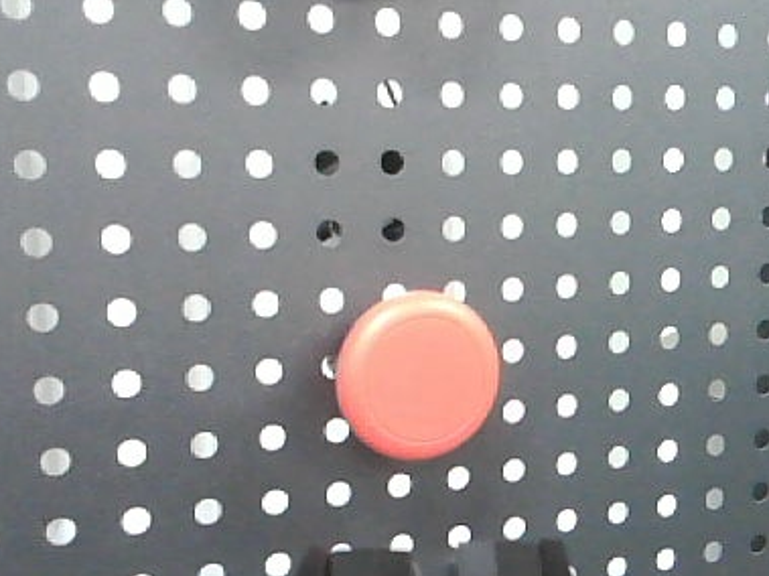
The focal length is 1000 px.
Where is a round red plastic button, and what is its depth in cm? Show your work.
Pixel: (421, 355)
Edge pixels: (337, 376), (498, 376)
Apparent span = 498 - 337 = 161 px
Physical span ≈ 3.7 cm
Depth = focal length × physical span / apparent span = 1000 × 3.7 / 161 = 23.0 cm
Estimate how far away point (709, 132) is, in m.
0.264
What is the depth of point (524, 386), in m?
0.261
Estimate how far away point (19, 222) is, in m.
0.207
